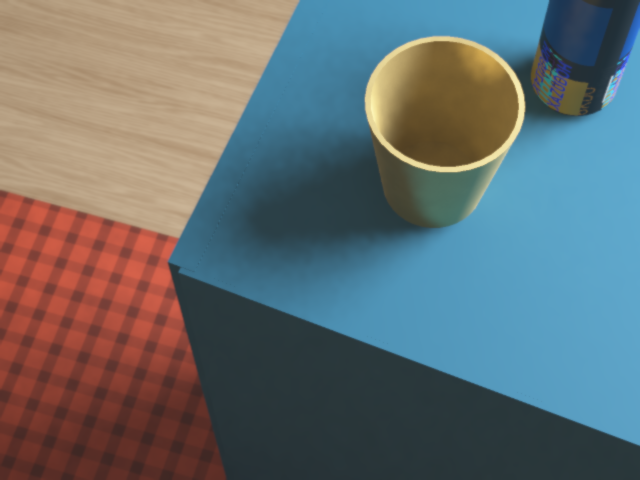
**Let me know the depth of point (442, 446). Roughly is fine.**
Approx. 82cm.

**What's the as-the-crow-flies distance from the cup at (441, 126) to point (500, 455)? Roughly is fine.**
Approx. 21cm.

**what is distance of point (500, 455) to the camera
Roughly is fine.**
Approx. 79cm.

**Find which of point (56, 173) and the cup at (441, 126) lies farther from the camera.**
Point (56, 173).

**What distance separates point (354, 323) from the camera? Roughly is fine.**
Approx. 72cm.

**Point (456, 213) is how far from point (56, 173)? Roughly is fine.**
Approx. 208cm.

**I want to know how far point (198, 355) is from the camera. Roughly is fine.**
Approx. 87cm.

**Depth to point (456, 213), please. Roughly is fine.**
Approx. 73cm.

